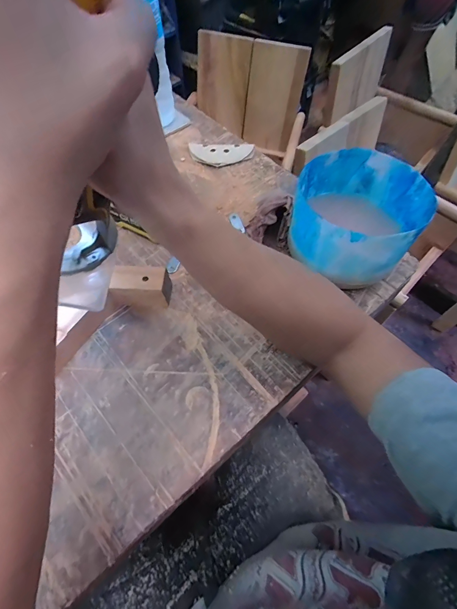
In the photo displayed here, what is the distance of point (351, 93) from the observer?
1.22 metres

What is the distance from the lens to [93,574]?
0.29 m

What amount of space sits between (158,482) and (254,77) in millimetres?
1404

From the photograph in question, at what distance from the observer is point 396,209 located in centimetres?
43.0

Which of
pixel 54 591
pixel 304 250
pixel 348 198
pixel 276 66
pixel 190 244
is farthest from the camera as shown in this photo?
pixel 276 66

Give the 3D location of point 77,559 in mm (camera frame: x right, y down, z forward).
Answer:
(-139, 234, 291)

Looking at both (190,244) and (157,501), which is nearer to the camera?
(190,244)

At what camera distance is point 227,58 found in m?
1.20

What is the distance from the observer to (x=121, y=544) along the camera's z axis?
298mm

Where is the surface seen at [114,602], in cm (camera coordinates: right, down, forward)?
(-17.5, 45.6, 48.5)

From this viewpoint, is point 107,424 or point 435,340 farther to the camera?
point 435,340

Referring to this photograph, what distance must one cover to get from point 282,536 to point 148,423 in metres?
0.29

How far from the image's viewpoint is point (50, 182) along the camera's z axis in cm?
12.6

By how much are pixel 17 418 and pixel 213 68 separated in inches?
56.74

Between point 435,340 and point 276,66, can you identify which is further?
point 435,340

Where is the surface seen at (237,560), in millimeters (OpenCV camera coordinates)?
(14, 402, 497)

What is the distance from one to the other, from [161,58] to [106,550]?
717 mm

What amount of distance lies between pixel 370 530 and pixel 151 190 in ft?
4.25

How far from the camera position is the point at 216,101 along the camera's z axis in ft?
4.22

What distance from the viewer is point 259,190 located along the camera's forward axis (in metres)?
0.54

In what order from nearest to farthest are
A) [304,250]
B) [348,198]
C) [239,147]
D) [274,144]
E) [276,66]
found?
[304,250], [348,198], [239,147], [276,66], [274,144]

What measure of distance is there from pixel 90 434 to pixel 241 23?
6.824 feet

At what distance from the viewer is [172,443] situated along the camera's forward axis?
0.34 metres
